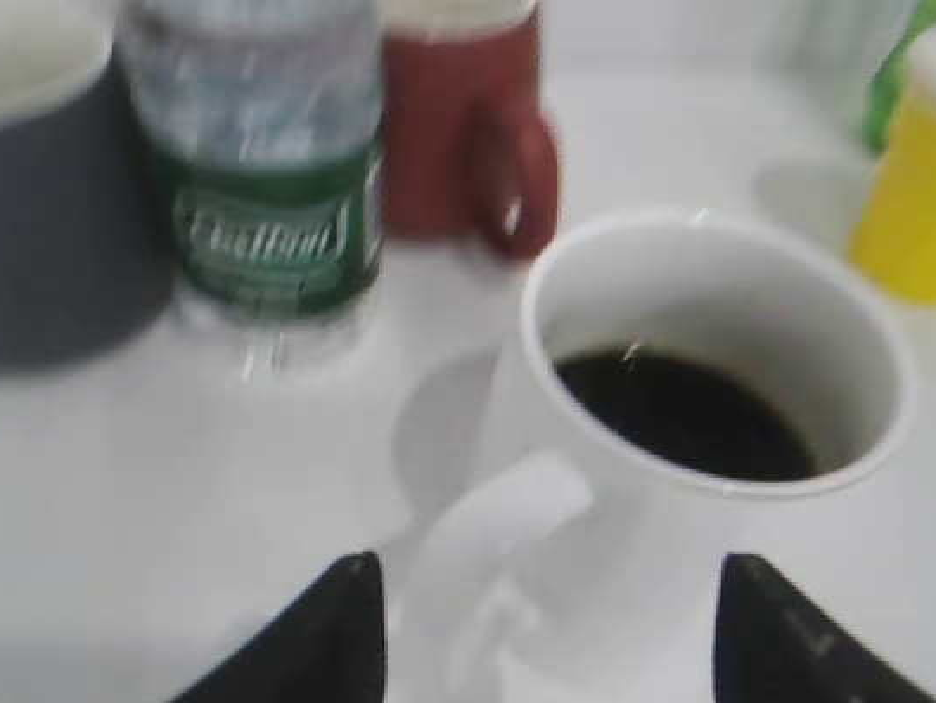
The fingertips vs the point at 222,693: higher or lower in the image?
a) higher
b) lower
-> a) higher
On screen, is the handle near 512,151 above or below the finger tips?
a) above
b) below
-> a) above
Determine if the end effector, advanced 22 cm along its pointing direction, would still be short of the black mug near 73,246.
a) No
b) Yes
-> a) No
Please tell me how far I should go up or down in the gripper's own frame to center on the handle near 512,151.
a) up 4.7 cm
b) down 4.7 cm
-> a) up 4.7 cm
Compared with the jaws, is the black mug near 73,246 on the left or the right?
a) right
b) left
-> b) left
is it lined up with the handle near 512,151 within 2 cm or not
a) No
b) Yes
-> a) No
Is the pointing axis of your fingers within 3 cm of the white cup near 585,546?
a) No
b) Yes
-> b) Yes
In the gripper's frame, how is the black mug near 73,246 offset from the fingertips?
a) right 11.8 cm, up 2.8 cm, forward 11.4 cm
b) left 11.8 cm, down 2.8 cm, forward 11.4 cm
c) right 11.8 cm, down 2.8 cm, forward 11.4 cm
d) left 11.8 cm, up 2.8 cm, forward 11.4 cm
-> d) left 11.8 cm, up 2.8 cm, forward 11.4 cm
